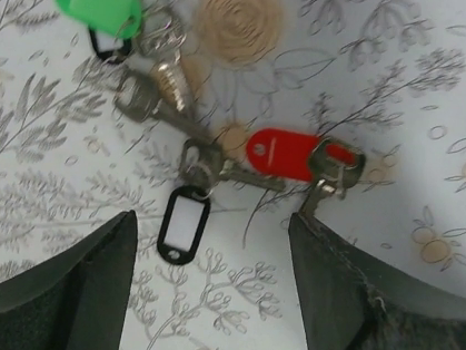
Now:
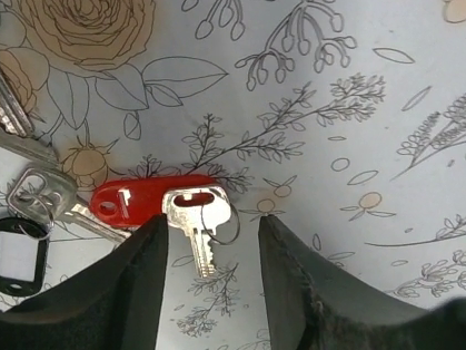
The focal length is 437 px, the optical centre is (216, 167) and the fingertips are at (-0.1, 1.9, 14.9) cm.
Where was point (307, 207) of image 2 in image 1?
[413, 177]
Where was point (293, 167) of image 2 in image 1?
[395, 137]
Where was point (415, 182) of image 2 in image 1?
out of view
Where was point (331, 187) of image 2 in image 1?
[433, 156]
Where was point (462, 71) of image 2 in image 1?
out of view
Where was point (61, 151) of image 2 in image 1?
[215, 129]
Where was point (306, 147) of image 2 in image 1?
[404, 117]
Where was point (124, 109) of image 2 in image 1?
[260, 93]
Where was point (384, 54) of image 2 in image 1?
[457, 30]
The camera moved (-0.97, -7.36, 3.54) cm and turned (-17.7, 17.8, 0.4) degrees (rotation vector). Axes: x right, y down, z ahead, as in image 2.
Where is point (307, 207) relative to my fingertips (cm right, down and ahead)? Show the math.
Match in image 1: (413, 177)
Lens distortion: small
Without the rotation = (413, 177) rotated by (17.7, -17.8, -0.4) degrees = (269, 42)
Shift in y = 42 - 207 = -165 px
Pixels from centre = 42 - 167 = -125 px
Depth = (focal length * move down - pixels from centre * move ahead) / shift = (437 * (-7.36) - (-125) * 3.54) / (-165) = (-3216.32 - (-442.5)) / (-165) = -2773.82 / (-165) = 16.8 cm
Right of the camera = (x - centre x) * depth / focal length = (307 - 216) * 16.8 / 437 = 3.5 cm
Down from the camera = (y - centre y) * depth / focal length = (207 - 167) * 16.8 / 437 = 1.5 cm
From the fingertips = (right, down, depth) - fingertips = (3.5, 1.5, 16.8) - (-0.1, 1.9, 14.9) = (3.6, -0.4, 1.9) cm
Would closing now pinch that exact spot? maybe
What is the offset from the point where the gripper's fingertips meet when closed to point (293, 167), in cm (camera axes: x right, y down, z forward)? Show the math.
Match in image 1: (395, 137)
Lens distortion: small
Without the rotation = (395, 137) rotated by (17.7, -17.8, -0.4) degrees = (255, 0)
Shift in y = 0 - 167 = -167 px
Pixels from centre = 0 - 167 = -167 px
Depth = (focal length * move down - pixels from centre * move ahead) / shift = (437 * (-7.36) - (-167) * 3.54) / (-167) = (-3216.32 - (-591.18)) / (-167) = -2625.14 / (-167) = 15.7 cm
Right of the camera = (x - centre x) * depth / focal length = (293 - 216) * 15.7 / 437 = 2.8 cm
Down from the camera = (y - centre y) * depth / focal length = (167 - 167) * 15.7 / 437 = 0.0 cm
From the fingertips = (right, down, depth) - fingertips = (2.8, 0.0, 15.7) - (-0.1, 1.9, 14.9) = (2.9, -1.9, 0.8) cm
Would closing now pinch that exact spot? no
